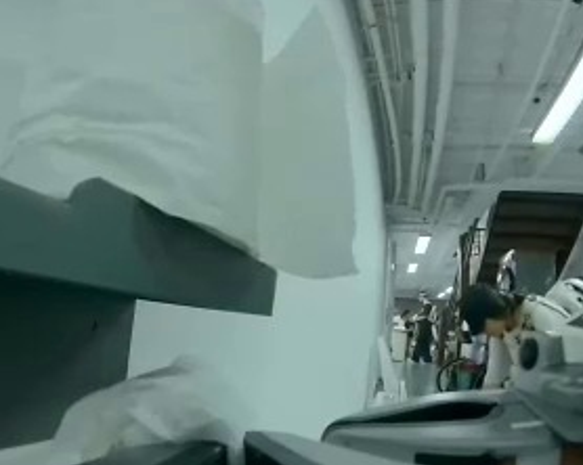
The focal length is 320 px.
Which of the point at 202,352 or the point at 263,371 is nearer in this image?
the point at 202,352

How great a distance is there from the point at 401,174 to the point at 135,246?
10.780 feet

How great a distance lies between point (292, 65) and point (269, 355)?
339 mm

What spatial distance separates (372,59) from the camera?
1.769 metres

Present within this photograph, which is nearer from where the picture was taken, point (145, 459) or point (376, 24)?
point (145, 459)

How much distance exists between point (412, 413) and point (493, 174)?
375.7 cm

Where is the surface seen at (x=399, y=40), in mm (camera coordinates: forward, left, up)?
(1673, -629, 1068)

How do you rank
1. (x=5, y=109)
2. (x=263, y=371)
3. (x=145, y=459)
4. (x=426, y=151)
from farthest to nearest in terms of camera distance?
(x=426, y=151) → (x=263, y=371) → (x=5, y=109) → (x=145, y=459)

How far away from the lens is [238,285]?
0.110 metres

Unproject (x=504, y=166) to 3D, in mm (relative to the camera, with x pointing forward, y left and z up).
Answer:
(3039, -2157, 689)

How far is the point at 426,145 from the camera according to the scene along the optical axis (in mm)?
2611

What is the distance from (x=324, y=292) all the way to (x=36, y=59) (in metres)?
0.616

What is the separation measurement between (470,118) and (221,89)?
3077mm

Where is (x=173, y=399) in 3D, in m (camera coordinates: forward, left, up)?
(0.091, 0.038, -0.056)

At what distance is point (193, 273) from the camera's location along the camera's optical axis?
3.29 inches

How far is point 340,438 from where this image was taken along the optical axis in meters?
0.145

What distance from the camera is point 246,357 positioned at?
1.041 ft

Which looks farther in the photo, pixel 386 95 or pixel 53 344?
pixel 386 95

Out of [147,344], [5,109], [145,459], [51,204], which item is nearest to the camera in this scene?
[51,204]

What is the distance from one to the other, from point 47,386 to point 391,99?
2.278 m

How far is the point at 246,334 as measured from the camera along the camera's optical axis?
1.043 feet

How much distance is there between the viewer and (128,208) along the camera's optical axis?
2.37 inches

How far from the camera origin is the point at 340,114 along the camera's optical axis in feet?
0.371
